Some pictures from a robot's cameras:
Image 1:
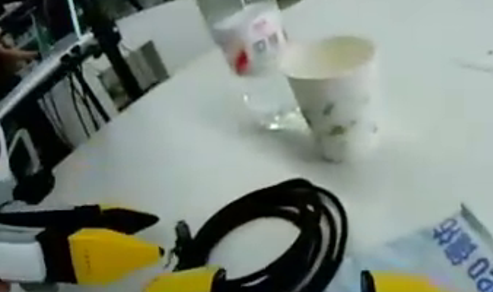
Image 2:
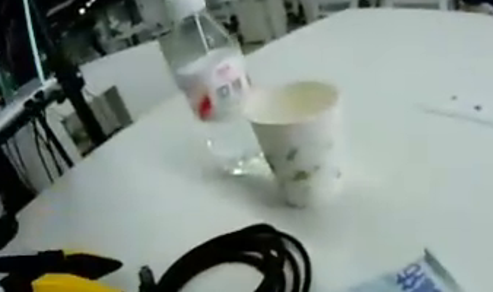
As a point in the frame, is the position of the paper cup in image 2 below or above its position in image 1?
below
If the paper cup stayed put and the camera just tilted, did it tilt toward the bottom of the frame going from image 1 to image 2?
no
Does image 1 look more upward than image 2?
no
